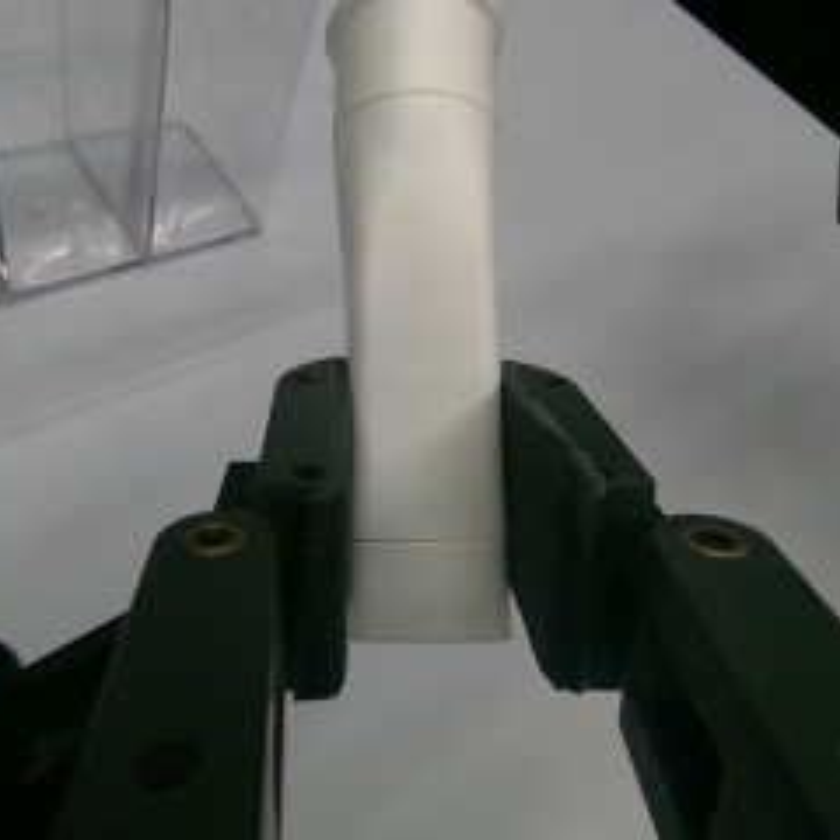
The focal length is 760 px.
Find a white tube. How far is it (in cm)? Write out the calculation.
Position in the image: (411, 47)
Opposite edges: (352, 321), (496, 318)
Apparent size = √((496 − 352)² + (321 − 318)²) = 144 px
Physical size ≈ 1.7 cm
Distance from the camera = focal length × physical size / apparent size = 760 × 1.7 / 144 = 9.0 cm
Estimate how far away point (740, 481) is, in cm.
24.6
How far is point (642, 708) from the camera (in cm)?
7.3
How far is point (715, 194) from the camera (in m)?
0.342
